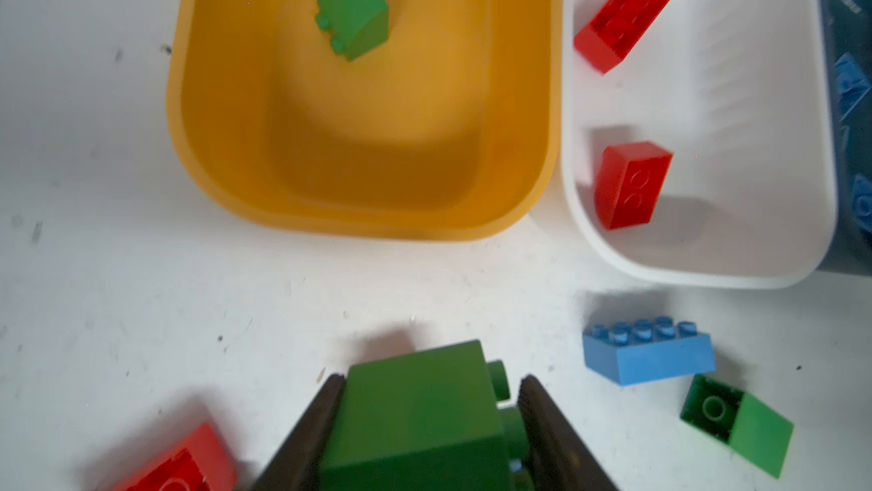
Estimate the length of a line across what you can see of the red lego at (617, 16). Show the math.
True span: about 3.0 cm
Opposite edges: (605, 5), (641, 37)
Span in pixels = sqrt((641 - 605)^2 + (37 - 5)^2) = 48 px
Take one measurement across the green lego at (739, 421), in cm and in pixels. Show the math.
True span: about 3.1 cm
Opposite edges: (726, 443), (755, 397)
Span in pixels = sqrt((755 - 726)^2 + (443 - 397)^2) = 54 px
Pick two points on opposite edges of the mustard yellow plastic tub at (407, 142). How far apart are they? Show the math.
True span: about 16.4 cm
Opposite edges: (171, 67), (559, 71)
Span in pixels = sqrt((559 - 171)^2 + (71 - 67)^2) = 388 px
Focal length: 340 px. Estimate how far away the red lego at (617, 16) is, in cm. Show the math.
Distance = focal length * true span / span in pixels = 340 * 3.0 / 48 = 21.2 cm
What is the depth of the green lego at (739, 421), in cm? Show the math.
Distance = focal length * true span / span in pixels = 340 * 3.1 / 54 = 19.5 cm
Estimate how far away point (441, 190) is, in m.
0.208
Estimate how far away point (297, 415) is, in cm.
18.2
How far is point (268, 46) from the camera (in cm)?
19.7
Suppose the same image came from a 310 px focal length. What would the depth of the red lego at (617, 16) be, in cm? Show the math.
Distance = focal length * true span / span in pixels = 310 * 3.0 / 48 = 19.4 cm
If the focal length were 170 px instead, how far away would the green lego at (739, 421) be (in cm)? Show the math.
Distance = focal length * true span / span in pixels = 170 * 3.1 / 54 = 9.8 cm
